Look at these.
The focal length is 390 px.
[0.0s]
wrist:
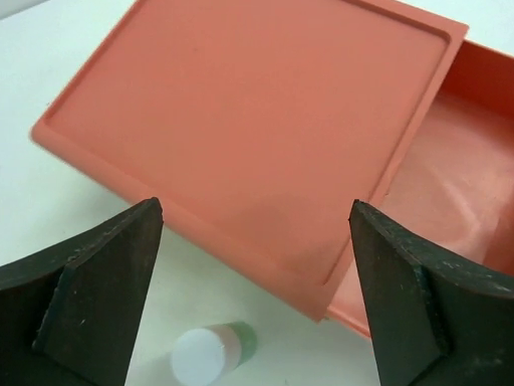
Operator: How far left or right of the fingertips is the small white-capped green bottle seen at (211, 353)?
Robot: Left by 2.6cm.
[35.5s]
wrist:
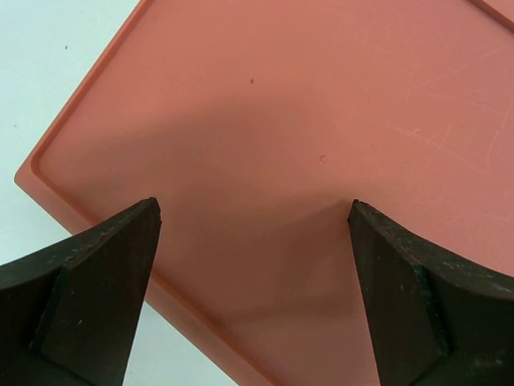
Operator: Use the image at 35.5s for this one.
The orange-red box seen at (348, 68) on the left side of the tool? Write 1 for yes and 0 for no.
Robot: 0
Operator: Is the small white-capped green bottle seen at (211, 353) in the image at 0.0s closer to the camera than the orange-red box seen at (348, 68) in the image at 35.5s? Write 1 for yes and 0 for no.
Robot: 0
